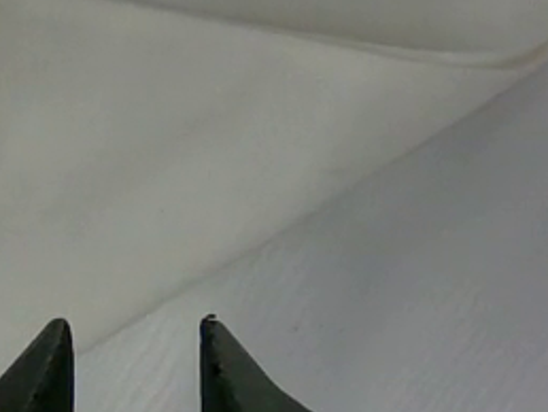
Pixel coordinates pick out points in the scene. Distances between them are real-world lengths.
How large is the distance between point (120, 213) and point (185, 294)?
34 mm

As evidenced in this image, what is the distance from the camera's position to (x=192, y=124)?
0.254 metres

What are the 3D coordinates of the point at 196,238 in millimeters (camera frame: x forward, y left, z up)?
(264, 25, -10)

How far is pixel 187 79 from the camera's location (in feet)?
0.823

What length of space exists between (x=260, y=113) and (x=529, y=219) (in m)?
0.087

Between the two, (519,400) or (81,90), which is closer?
(81,90)

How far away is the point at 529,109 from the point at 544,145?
0.012 m

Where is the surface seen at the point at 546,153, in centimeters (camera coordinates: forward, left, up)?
(25.8, -7.9, 1.5)

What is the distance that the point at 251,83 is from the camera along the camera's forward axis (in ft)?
0.824

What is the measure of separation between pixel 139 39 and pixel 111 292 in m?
0.082

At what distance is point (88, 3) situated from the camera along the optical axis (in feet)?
0.804

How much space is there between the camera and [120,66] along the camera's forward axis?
0.820 ft

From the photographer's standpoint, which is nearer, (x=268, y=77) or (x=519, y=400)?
(x=268, y=77)

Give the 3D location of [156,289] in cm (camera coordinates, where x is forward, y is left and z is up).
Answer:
(26.8, 3.9, -2.7)

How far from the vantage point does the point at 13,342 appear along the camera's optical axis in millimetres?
273

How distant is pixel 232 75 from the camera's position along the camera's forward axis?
25.1cm

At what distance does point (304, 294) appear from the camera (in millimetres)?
268

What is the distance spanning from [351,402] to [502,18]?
0.418 feet

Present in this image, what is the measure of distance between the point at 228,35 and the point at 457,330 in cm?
11.6

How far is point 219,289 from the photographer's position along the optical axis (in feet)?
0.879
